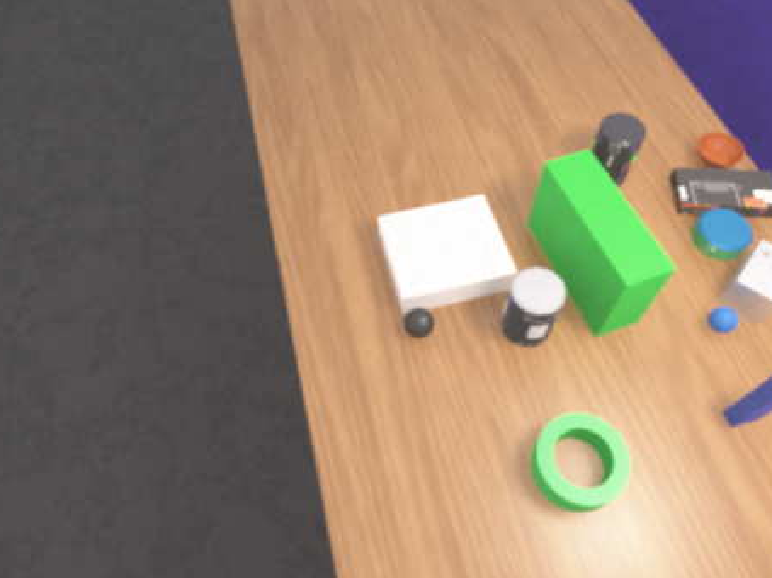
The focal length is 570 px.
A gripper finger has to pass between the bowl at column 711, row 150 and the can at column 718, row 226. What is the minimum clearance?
about 100 millimeters
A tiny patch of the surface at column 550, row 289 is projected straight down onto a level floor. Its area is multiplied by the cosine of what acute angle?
about 0 degrees
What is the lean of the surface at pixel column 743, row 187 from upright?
about 90 degrees
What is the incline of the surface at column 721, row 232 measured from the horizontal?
about 0 degrees
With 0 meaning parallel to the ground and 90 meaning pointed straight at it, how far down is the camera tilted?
about 59 degrees
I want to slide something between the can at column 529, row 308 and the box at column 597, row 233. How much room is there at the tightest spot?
about 52 millimeters
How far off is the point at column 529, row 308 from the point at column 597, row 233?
about 137 millimeters
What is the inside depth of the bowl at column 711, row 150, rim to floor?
about 22 millimeters
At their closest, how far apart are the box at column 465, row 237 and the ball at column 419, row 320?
about 8 millimeters
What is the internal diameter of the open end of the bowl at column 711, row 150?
about 76 millimeters
